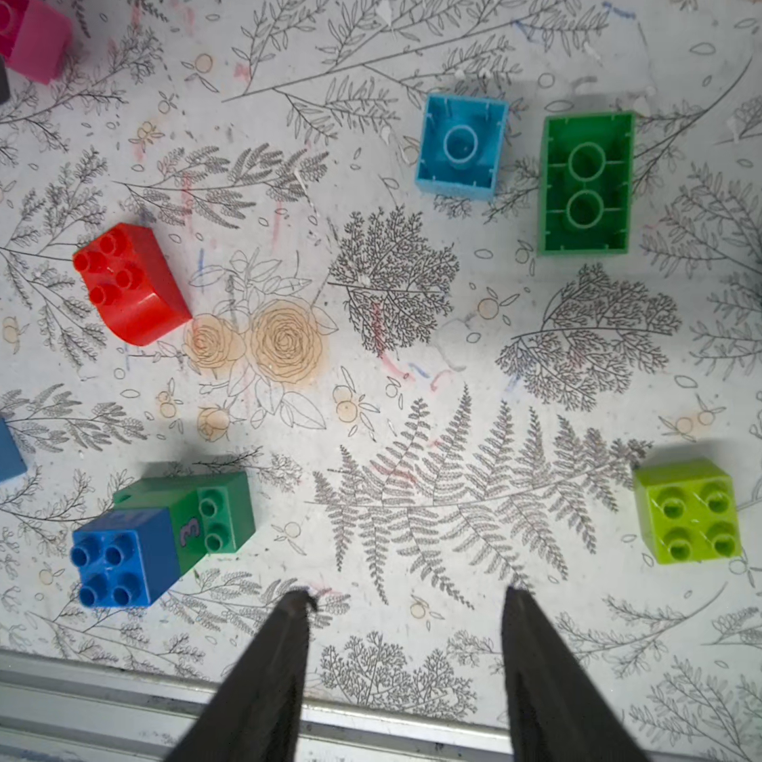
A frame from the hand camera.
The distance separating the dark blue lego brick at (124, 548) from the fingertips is 14.3 centimetres.
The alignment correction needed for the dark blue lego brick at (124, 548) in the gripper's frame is 11.3 centimetres to the left and 5.7 centimetres down.
